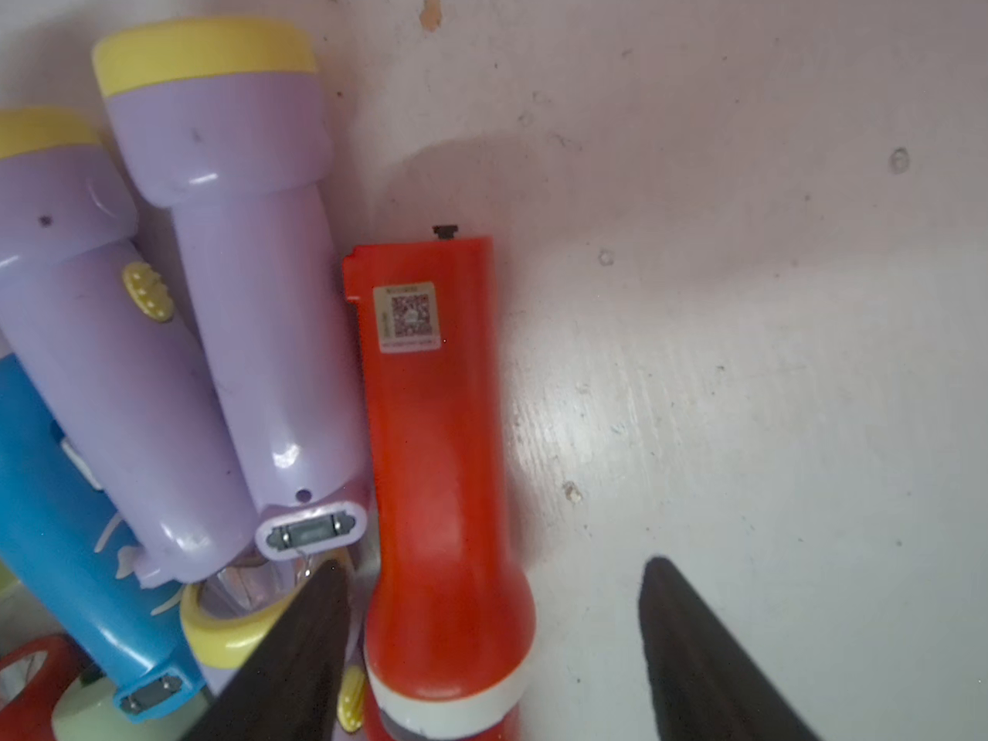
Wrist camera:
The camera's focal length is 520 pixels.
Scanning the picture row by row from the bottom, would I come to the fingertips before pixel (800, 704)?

No.

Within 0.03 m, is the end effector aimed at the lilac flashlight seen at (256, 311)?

No.

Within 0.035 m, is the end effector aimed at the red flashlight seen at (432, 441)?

Yes.

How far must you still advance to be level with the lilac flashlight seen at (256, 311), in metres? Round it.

0.04 m forward.

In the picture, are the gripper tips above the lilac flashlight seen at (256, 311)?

No.

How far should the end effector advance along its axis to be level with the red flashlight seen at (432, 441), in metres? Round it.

The red flashlight seen at (432, 441): 0.04 m.

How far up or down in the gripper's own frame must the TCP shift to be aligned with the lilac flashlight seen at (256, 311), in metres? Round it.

Move 0.03 m up.

